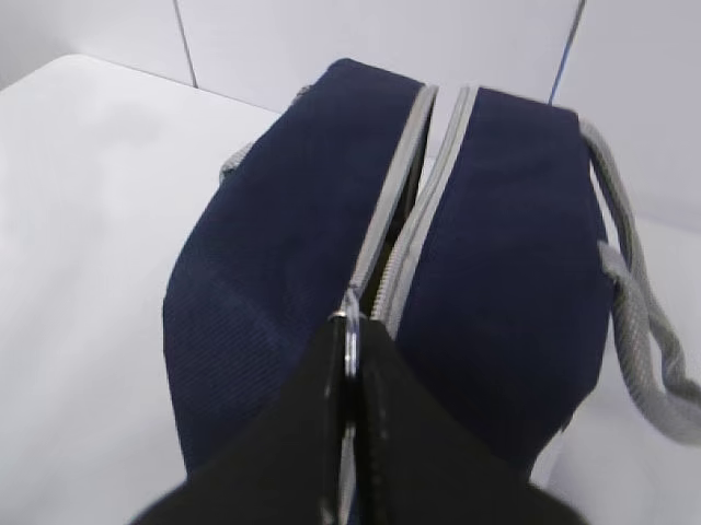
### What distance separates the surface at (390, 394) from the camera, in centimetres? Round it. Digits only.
9

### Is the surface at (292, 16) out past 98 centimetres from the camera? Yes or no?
no

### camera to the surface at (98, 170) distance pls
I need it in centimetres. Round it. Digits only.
57

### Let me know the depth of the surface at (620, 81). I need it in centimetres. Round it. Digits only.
41

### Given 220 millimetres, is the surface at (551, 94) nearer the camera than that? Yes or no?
no

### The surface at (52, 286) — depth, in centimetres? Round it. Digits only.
46

